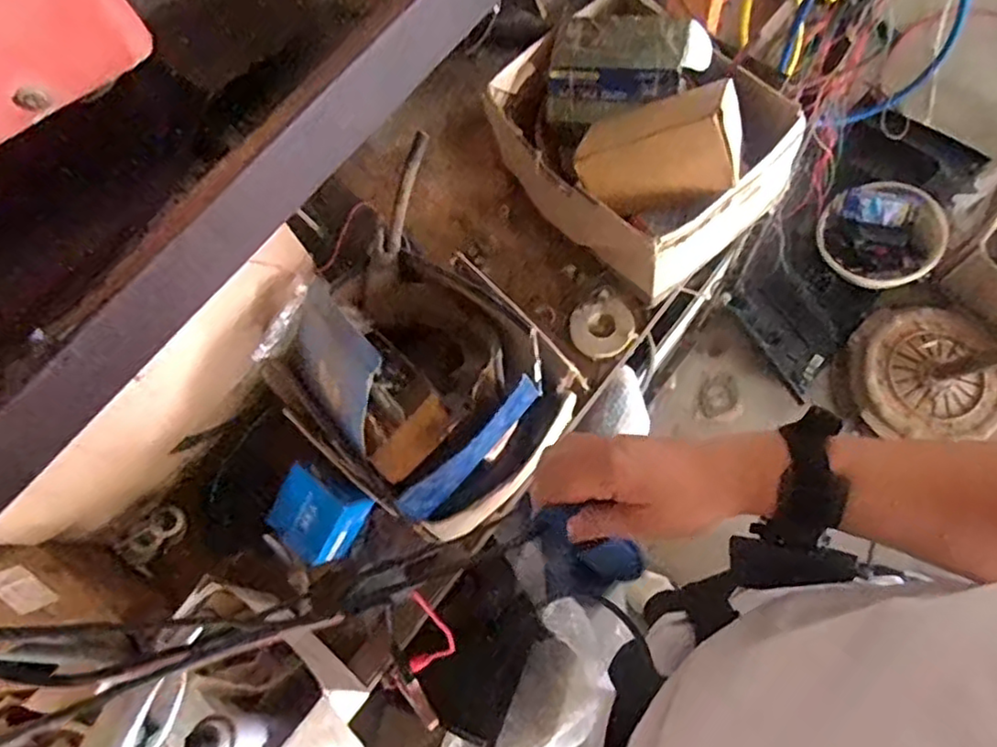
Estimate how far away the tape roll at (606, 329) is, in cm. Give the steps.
Edges: (574, 347), (630, 307)
Real size ≈ 9.1 cm
Size in the image = √((630 − 574)² + (347 − 307)²) = 69 px
Focal length ≈ 660 px
Depth = focal length × real size / size in the image = 660 × 9.1 / 69 = 87.0 cm
